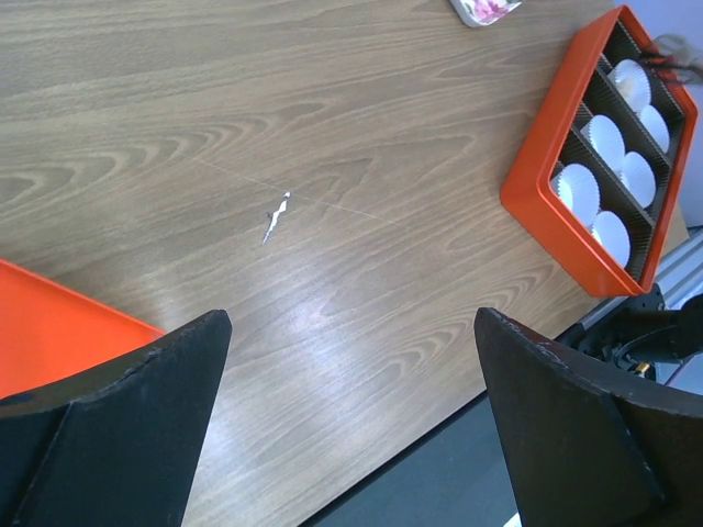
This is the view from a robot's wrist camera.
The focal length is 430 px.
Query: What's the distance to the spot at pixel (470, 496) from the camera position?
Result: 40.2 centimetres.
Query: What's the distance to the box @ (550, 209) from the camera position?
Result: 43.5 centimetres.
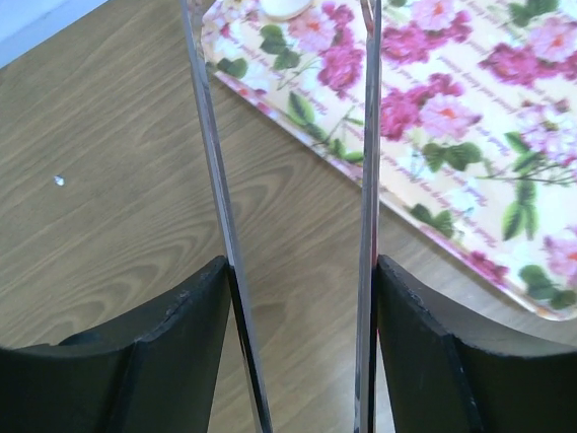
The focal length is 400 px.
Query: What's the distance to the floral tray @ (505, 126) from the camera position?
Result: 24.8 centimetres.
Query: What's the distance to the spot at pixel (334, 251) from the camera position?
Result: 24.9 centimetres.
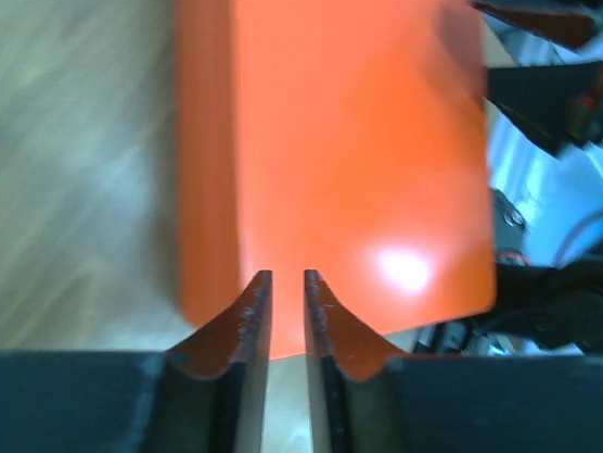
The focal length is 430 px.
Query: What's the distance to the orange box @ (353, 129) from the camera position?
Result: 22.2 centimetres.
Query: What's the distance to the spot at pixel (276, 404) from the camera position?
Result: 27.1 centimetres.
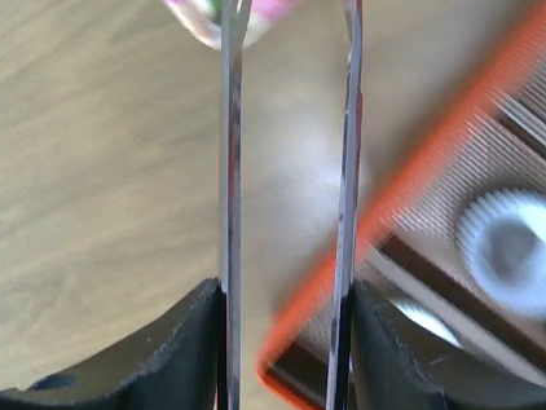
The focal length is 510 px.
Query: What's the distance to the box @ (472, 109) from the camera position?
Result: 26.0 centimetres.
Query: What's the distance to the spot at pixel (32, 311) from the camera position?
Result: 39.9 centimetres.
